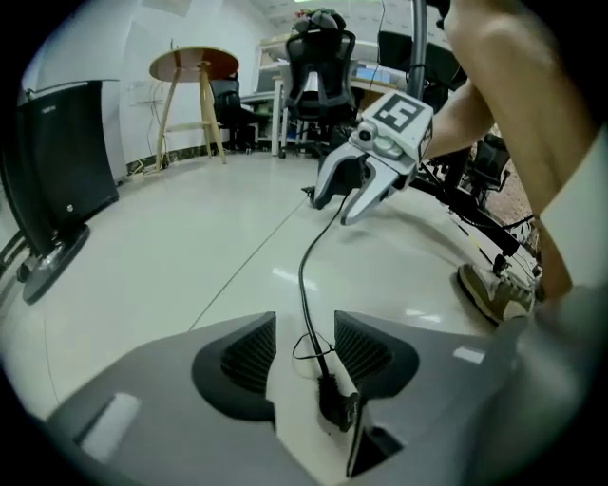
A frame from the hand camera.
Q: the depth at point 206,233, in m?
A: 0.215 m
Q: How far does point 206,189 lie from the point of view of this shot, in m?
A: 0.387 m
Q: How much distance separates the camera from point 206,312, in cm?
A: 11.6 cm
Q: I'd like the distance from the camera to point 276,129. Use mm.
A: 1104 mm
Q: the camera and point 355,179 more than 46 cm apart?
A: No
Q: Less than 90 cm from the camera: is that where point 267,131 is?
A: No
